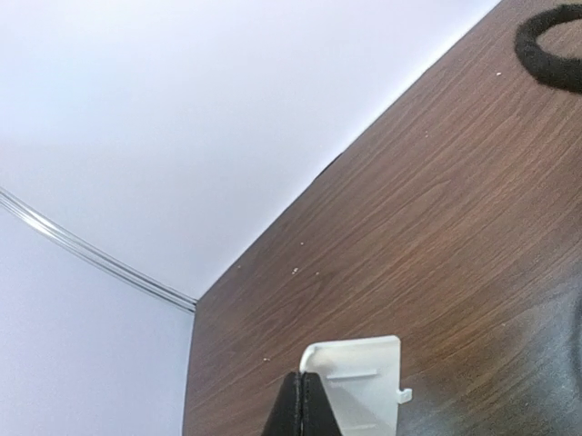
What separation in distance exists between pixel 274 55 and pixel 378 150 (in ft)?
0.808

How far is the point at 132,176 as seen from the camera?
1.907 ft

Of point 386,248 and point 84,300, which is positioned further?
point 84,300

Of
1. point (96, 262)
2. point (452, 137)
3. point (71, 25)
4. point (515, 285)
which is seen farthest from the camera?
point (96, 262)

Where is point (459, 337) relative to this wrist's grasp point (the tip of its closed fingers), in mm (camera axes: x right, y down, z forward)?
(131, 38, 125)

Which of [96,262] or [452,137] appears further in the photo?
[96,262]

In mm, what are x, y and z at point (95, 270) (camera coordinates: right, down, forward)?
(-511, 109, 653)

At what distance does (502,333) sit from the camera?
0.190 m

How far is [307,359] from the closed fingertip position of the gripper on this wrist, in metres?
0.009

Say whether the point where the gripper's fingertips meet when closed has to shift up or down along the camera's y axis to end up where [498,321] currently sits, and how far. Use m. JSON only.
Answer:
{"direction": "down", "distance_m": 0.021}

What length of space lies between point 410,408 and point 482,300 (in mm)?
108

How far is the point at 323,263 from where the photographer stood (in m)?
0.420

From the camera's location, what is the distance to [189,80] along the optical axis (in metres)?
0.487

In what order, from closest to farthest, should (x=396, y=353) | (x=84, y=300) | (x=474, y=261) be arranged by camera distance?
1. (x=396, y=353)
2. (x=474, y=261)
3. (x=84, y=300)

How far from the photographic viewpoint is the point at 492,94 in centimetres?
31.4

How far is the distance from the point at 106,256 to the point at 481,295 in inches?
31.54

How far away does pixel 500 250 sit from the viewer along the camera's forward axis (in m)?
0.226

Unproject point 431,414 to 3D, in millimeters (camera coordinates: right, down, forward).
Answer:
(106, 150, 198)

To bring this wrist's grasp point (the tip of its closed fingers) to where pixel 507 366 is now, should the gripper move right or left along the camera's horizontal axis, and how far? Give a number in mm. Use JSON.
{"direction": "right", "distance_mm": 152}

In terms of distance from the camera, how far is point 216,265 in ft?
2.437

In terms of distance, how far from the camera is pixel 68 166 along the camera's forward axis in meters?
0.541

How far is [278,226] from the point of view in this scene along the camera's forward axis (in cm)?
59.4

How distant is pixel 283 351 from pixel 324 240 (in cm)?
17.0

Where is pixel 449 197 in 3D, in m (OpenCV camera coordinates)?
(0.162, -0.032, 0.301)

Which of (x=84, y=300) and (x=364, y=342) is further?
(x=84, y=300)

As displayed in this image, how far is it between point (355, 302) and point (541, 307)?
20.1 cm

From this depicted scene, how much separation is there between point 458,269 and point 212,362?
1.508ft
